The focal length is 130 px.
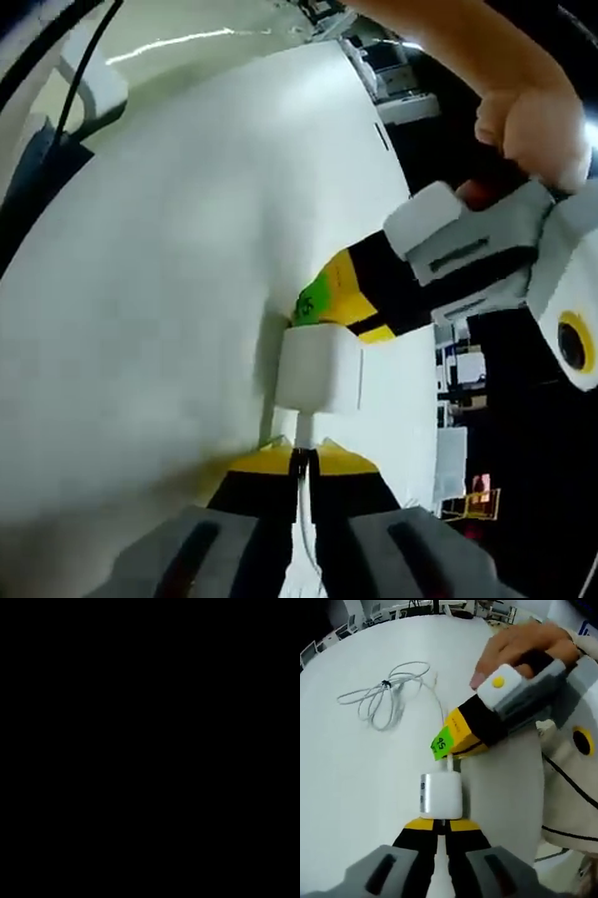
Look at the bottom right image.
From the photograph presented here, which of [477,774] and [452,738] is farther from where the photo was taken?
[477,774]

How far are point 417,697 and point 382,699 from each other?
5.8 cm

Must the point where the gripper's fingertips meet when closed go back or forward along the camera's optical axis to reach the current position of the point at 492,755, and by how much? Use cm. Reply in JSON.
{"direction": "forward", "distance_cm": 2.5}

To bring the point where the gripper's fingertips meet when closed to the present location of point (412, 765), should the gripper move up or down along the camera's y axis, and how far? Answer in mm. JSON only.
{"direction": "up", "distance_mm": 36}

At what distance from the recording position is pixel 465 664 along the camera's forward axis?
20.2cm

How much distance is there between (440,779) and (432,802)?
0.02m

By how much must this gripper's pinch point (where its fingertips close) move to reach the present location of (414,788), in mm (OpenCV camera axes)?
(-25, -12, 11)

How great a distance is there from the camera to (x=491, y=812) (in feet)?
0.41

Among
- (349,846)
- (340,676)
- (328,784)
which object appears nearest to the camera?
(349,846)

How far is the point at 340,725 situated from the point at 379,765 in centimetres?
11.2

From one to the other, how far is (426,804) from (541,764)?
6.06 inches

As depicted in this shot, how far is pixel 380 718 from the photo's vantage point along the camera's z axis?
162mm

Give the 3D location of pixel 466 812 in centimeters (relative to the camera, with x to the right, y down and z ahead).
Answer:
(1.9, 6.6, 12.7)

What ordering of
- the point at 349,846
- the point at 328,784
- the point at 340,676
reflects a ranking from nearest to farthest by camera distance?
the point at 349,846 < the point at 328,784 < the point at 340,676

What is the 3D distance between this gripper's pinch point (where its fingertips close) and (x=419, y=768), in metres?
0.04

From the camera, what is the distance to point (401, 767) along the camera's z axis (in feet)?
0.46

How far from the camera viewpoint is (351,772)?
0.445 ft

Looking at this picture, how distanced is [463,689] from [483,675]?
0.09 meters

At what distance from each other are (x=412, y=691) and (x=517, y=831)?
23.8 cm

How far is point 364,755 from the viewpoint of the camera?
0.14 metres

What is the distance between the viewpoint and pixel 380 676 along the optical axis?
0.632ft

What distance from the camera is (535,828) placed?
0.12m

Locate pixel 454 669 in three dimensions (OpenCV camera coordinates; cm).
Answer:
(1.2, -13.6, 19.5)

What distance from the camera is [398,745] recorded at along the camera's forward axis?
14.9 cm

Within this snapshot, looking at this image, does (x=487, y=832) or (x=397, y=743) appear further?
(x=397, y=743)

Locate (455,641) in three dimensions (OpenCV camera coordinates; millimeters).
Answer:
(22, -262, 239)

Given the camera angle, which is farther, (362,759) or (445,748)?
(362,759)
